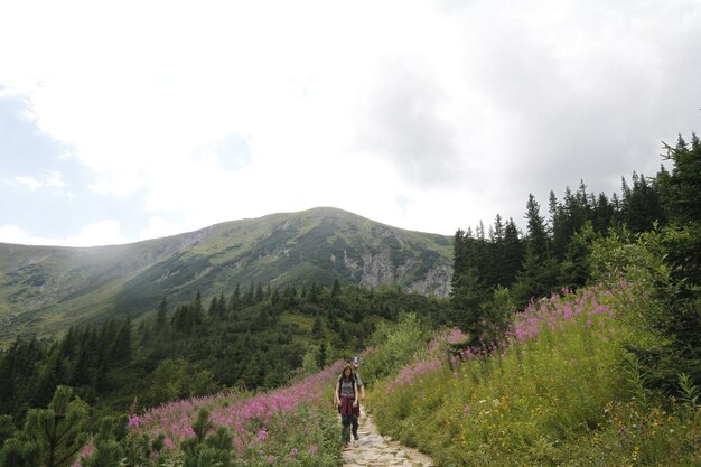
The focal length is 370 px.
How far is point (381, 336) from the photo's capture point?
27531 mm

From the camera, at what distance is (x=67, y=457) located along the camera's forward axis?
410cm

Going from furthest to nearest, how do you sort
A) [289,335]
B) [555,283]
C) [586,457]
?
[289,335] > [555,283] > [586,457]

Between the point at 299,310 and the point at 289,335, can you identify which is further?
the point at 299,310

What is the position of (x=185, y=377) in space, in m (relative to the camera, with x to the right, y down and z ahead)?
(-11.88, 10.39, 26.42)

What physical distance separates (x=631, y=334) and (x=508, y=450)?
299cm

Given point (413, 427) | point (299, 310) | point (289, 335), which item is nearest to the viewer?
point (413, 427)

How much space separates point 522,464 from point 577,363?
2.37 meters

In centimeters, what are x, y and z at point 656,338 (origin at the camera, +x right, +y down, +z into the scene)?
(417, 143, 500)

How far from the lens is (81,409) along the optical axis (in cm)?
425

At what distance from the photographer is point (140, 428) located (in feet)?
30.9

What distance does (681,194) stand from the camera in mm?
4578

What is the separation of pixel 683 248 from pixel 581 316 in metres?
5.33

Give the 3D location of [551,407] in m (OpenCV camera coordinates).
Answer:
(3.10, 2.68, 5.66)

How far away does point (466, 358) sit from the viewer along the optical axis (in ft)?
33.8

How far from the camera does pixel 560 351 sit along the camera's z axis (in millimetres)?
7523

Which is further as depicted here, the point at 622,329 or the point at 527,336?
the point at 527,336

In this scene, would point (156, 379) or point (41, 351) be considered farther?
point (41, 351)

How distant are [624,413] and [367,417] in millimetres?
9619

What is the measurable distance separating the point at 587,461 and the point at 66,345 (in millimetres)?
80951

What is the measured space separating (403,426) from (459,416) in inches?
84.2

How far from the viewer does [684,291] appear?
455 centimetres

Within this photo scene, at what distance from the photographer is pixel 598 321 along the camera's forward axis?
8.11m
